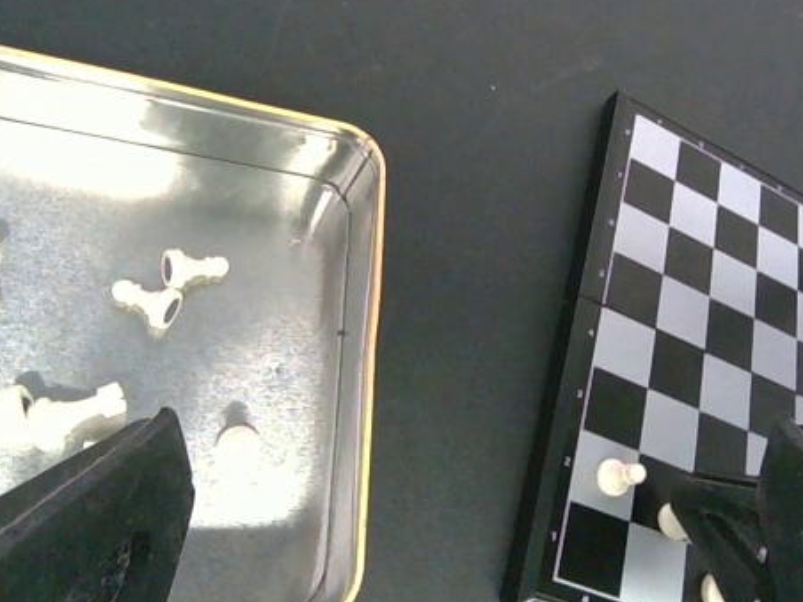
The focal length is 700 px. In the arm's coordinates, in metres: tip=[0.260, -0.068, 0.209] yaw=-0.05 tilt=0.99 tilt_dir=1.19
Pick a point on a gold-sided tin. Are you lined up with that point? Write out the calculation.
Gold-sided tin: at (368, 322)
Spot straight below the gripper: (244, 525)
Offset right in the picture ≈ 0.027 m
Offset up in the picture ≈ 0.068 m
Picture right, in the arm's axes = (cos(yaw), sin(yaw)) = (cos(-0.05), sin(-0.05)) = (0.999, -0.050)
Picture up, in the arm's axes = (-sin(yaw), cos(yaw)) = (0.050, 0.999)
Move = offset right * picture right + offset up * picture up = 0.027 * (0.999, -0.050) + 0.068 * (0.050, 0.999) = (0.030, 0.067) m
Target = tip + move = (0.260, -0.068) + (0.030, 0.067) = (0.290, -0.001) m
Length of the move = sqrt(0.030^2 + 0.067^2) = 0.073 m
Lined up (within 0.02 m)? 0.073 >= 0.02, so no
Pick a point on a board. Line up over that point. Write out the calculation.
Board: at (738, 286)
Spot straight below the gripper: (244, 525)
Offset right in the picture ≈ 0.249 m
Offset up in the picture ≈ 0.130 m
Picture right, in the arm's axes = (cos(yaw), sin(yaw)) = (cos(-0.05), sin(-0.05)) = (0.999, -0.050)
Picture up, in the arm's axes = (-sin(yaw), cos(yaw)) = (0.050, 0.999)
Move = offset right * picture right + offset up * picture up = 0.249 * (0.999, -0.050) + 0.130 * (0.050, 0.999) = (0.255, 0.117) m
Target = tip + move = (0.260, -0.068) + (0.255, 0.117) = (0.515, 0.049) m
Length of the move = sqrt(0.255^2 + 0.117^2) = 0.281 m
Lined up before moving (within 0.02 m)? 0.281 >= 0.02, so no
